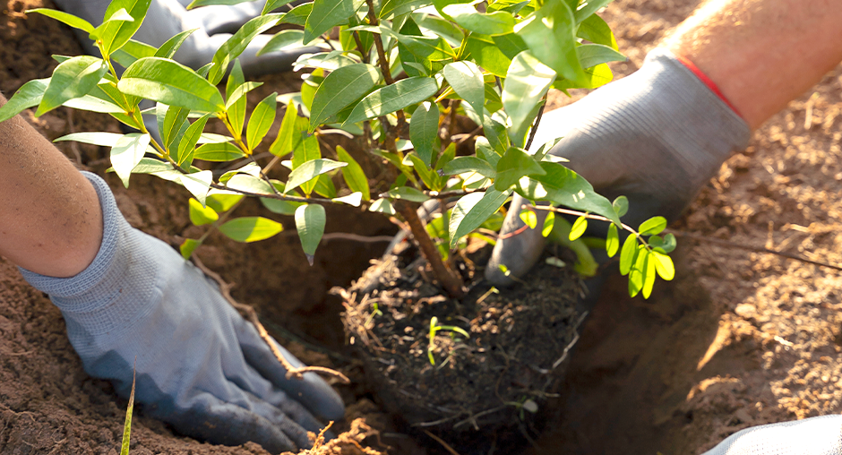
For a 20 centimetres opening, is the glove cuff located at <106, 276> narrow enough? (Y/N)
Y.
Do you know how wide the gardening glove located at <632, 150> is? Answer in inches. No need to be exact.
I'd put it at 4 inches.
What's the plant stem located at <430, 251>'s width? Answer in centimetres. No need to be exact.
Looks like 1 centimetre.
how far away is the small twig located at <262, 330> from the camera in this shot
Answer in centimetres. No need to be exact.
It's roughly 43 centimetres from the lens.
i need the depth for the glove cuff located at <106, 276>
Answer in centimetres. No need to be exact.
Roughly 34 centimetres from the viewpoint.
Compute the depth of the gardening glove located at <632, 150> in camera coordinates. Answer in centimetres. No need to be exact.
I'd say 42 centimetres.
